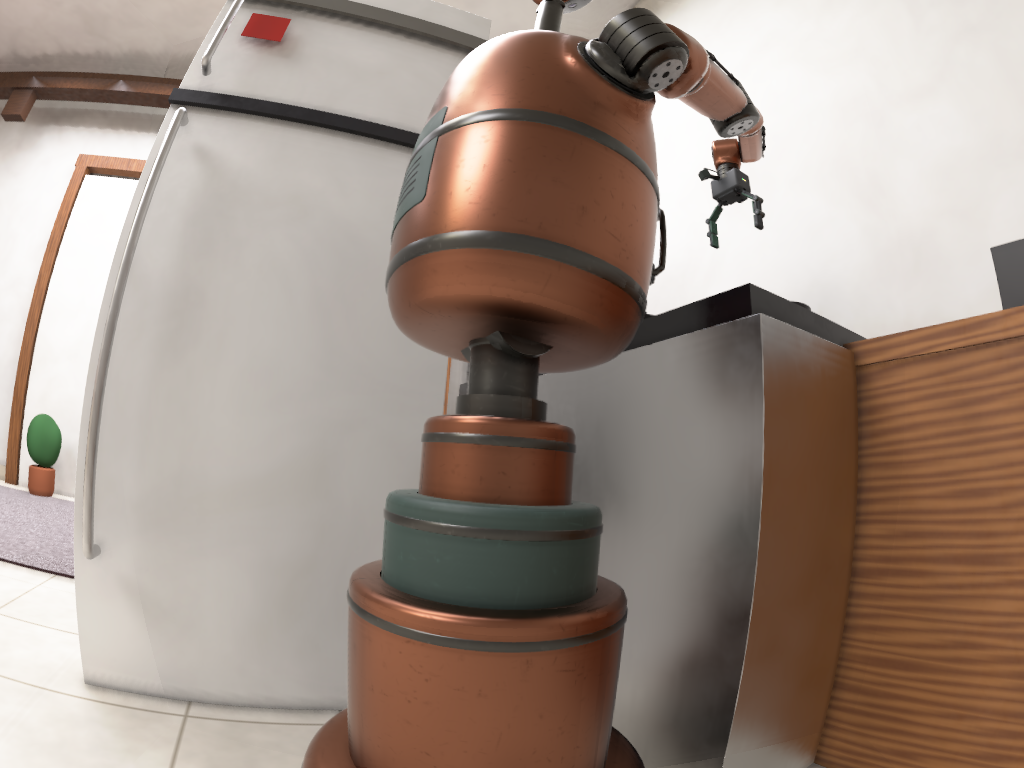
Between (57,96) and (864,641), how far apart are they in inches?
227.56

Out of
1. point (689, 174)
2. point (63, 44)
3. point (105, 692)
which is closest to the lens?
point (105, 692)

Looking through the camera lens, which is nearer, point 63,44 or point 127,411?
point 127,411

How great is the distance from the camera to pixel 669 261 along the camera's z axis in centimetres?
214.3

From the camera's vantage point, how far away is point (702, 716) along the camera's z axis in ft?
2.152

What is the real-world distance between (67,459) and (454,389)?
10.947 feet

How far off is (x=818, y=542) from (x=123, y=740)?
1.345 m

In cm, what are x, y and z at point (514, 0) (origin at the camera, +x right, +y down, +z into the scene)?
(1.6, -252.5, 262.5)

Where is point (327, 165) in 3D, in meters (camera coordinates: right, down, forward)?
(-0.462, -0.547, 1.114)

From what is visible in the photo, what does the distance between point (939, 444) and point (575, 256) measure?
74.4 centimetres

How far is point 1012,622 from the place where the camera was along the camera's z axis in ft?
1.482

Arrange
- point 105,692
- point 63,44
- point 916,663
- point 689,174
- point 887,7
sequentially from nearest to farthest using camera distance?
point 916,663
point 105,692
point 887,7
point 689,174
point 63,44

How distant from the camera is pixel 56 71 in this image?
2.529m

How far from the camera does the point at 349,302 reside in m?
1.107

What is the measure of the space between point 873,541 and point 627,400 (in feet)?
1.912

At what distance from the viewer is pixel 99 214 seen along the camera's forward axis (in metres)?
2.976

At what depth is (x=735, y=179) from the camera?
1.097 meters

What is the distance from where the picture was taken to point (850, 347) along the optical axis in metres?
0.859

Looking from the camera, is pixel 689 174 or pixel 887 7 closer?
pixel 887 7

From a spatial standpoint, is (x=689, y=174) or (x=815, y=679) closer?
(x=815, y=679)

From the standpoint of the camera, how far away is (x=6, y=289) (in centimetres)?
261.6

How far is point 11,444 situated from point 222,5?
143.99 inches

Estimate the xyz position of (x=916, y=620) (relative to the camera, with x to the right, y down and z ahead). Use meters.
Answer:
(0.730, 0.427, 0.623)
